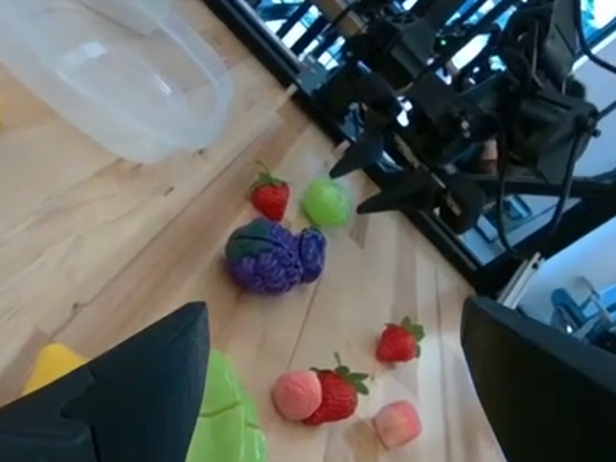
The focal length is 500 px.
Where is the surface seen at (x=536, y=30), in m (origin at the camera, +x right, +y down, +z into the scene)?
(0.217, -0.191, 0.483)

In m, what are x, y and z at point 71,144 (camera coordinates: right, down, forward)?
(-0.148, -0.054, 0.306)

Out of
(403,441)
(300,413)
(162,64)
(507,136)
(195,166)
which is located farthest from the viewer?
(507,136)

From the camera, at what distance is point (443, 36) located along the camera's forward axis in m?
0.664

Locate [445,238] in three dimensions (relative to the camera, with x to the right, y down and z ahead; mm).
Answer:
(215, 12, 795)

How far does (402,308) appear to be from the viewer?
0.543 m

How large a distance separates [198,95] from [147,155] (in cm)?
12.9

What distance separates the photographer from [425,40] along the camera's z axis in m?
0.646

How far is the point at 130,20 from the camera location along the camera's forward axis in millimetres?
442

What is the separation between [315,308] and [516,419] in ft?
1.041

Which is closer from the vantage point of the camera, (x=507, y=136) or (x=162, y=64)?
(x=162, y=64)

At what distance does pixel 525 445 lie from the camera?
0.274 ft

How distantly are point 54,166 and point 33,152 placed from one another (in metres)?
0.013

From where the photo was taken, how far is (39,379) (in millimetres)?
178

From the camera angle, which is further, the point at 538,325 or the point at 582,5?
the point at 582,5

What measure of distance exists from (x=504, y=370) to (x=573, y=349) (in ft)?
0.043

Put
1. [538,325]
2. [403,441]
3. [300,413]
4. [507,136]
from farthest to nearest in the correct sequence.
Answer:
[507,136] → [403,441] → [300,413] → [538,325]

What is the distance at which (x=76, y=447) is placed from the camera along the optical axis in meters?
0.053

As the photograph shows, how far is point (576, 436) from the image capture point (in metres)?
0.071

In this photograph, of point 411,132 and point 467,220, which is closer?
point 467,220

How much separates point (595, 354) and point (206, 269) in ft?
0.904

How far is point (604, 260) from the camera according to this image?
16.220 ft

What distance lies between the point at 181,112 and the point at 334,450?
0.959 feet
